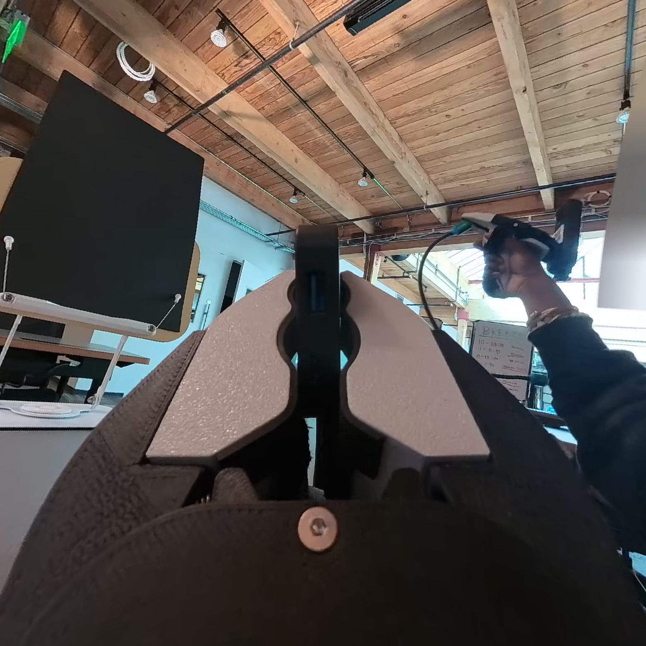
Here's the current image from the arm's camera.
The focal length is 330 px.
How far off is the wooden ceiling seen at 397,52 from whoever took this picture? Reply in plain English. 2.6 meters from the camera.
How far does the camera sit from the point at 550,354? Reply in plain English. It's about 0.4 meters away.
Is the point at 453,106 at a shallower depth than the point at 636,412? no
What's the as-the-crow-flies distance from the point at 550,354 to the wooden ceiling seen at 397,52? Reply in plain English. Roughly 3.1 meters in a straight line.
How far is the point at 186,135 from me, looking through this camera? Reply in plain English. I'd say 4.2 meters.
